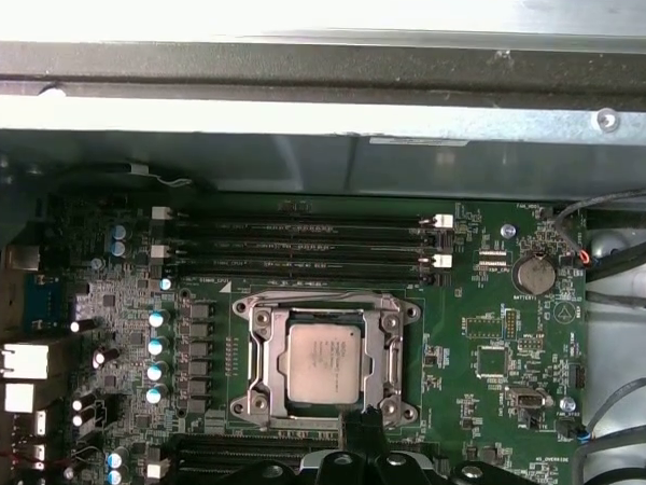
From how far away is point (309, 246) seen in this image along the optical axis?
0.772ft

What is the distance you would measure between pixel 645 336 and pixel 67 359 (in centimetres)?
32.5

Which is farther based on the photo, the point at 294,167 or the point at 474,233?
the point at 474,233

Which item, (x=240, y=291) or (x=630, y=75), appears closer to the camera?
(x=630, y=75)

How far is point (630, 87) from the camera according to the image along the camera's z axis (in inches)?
3.38

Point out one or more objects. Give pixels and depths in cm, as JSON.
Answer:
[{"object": "cpu cover", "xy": [385, 345], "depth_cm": 23.1}]

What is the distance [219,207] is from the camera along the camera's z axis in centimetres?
23.9

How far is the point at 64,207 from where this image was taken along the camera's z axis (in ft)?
0.79

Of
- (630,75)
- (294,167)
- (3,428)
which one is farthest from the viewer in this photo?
(3,428)

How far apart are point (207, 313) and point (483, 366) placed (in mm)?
154

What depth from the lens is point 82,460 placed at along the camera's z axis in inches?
9.15

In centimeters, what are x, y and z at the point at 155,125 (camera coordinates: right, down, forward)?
(-3.5, -2.4, 8.9)

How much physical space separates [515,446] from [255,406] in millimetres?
144

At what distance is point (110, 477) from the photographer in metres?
0.23

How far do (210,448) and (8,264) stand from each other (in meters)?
0.14

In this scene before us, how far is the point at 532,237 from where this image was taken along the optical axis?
234mm

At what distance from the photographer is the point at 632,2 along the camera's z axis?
0.26 metres

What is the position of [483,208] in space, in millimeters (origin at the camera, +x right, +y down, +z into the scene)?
(89, -19, 235)
